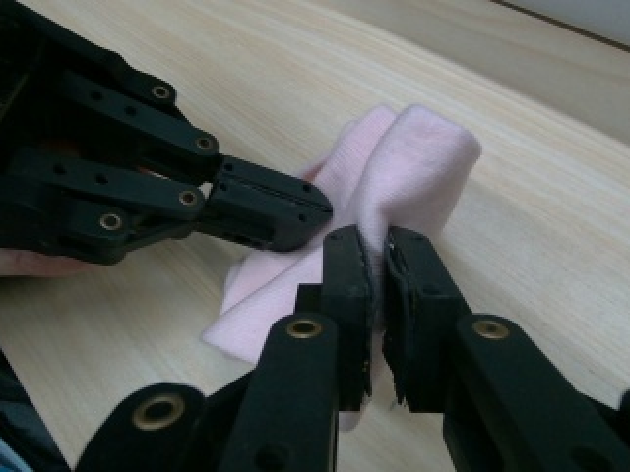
[INFO] the point at (410,30) observed depth: 21 cm.
[INFO] the point at (306,209) observed depth: 13 cm.
[INFO] the point at (575,246) observed depth: 14 cm.
[INFO] the point at (532,79) observed depth: 18 cm.
[INFO] the point at (251,152) observed depth: 21 cm.
[INFO] the point at (481,128) observed depth: 17 cm.
[INFO] the point at (520,44) distance from viewpoint: 19 cm.
[INFO] spatial distance the point at (532,79) to the point at (251,152): 13 cm.
